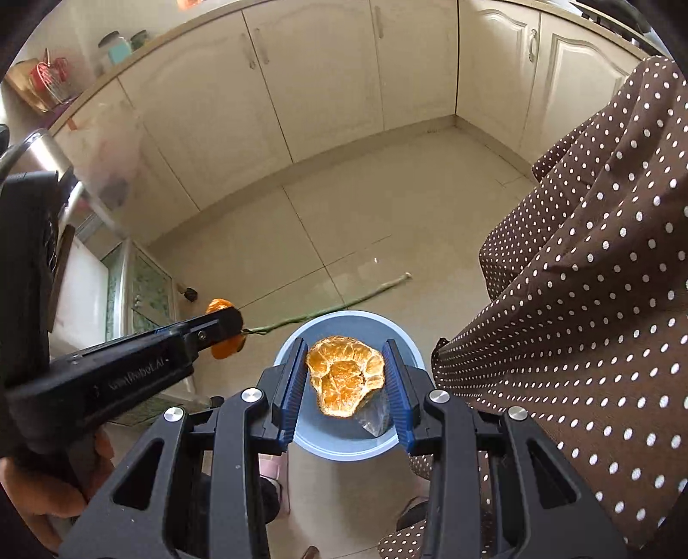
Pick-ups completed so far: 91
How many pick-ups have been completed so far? So far, 91 pick-ups have been completed.
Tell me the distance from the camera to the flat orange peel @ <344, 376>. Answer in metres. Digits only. 0.108
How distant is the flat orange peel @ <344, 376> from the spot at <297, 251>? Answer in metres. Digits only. 0.767
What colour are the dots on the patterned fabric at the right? The dots are white.
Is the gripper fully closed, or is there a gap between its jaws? The gripper is partly open, with a gap between its jaws.
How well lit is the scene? Fairly bright and evenly lit
